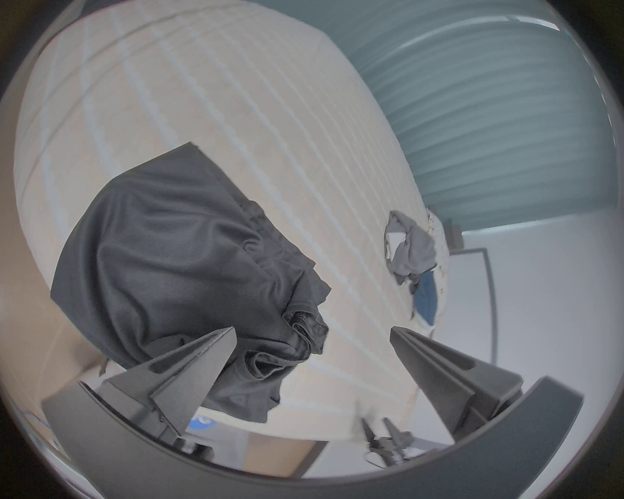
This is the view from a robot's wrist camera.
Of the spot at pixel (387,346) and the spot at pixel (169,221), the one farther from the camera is the spot at pixel (387,346).
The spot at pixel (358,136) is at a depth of 473 millimeters.
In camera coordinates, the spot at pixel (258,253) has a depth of 185 millimeters.
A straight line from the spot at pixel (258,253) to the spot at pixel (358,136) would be 518 millimeters long.
